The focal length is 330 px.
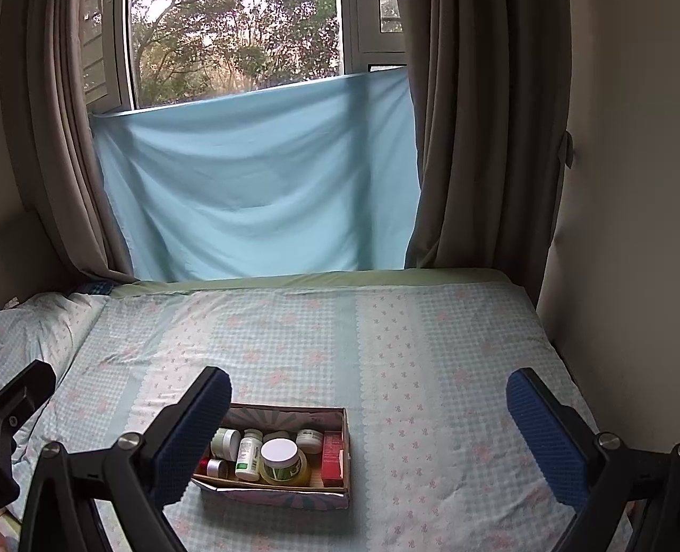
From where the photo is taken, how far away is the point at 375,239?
4.073 ft

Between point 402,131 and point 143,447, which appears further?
point 402,131

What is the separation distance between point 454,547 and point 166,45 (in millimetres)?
1650

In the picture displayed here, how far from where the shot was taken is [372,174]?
109.5 centimetres

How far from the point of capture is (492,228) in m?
0.977

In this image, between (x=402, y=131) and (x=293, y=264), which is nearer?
(x=402, y=131)

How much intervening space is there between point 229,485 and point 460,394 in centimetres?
51.7

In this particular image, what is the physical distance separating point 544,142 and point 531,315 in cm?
52.8

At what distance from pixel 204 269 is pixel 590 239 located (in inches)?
56.07

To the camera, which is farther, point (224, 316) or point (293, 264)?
point (293, 264)

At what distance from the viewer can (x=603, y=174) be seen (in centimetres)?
62.9

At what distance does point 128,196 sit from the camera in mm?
1153

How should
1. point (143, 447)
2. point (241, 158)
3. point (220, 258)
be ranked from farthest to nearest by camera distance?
point (220, 258) > point (241, 158) > point (143, 447)

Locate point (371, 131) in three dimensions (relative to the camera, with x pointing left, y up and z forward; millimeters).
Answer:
(-99, 485, 1013)

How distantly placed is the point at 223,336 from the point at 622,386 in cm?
109.9

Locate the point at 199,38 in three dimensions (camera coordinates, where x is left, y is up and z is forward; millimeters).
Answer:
(531, 851, 862)

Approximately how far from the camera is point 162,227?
1.221 metres

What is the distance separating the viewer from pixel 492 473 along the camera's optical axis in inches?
19.28

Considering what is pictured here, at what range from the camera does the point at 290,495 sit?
0.454 m

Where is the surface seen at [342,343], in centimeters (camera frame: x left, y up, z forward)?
(-0.6, -17.2, 81.9)

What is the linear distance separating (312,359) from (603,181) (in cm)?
91.5

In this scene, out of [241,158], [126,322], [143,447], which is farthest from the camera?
[241,158]

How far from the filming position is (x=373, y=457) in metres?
0.566
